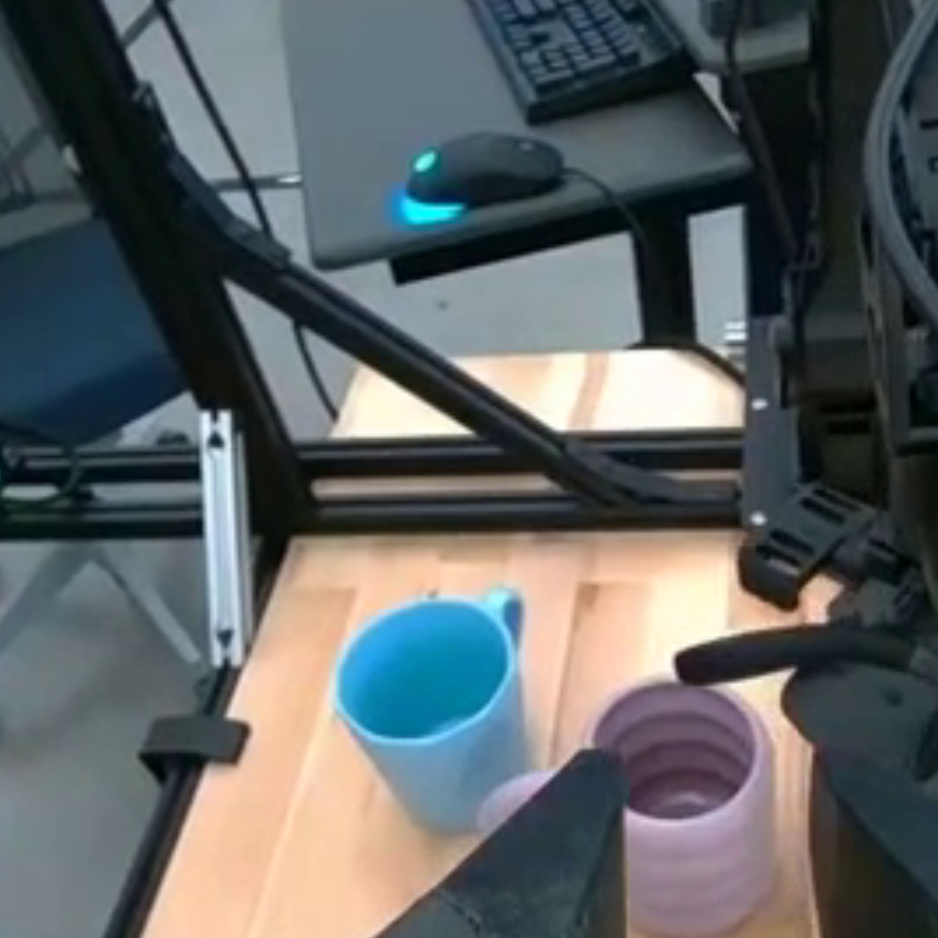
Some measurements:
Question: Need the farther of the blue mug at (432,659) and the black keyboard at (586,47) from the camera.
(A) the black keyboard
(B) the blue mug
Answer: A

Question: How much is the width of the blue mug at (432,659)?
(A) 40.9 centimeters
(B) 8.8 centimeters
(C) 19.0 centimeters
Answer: B

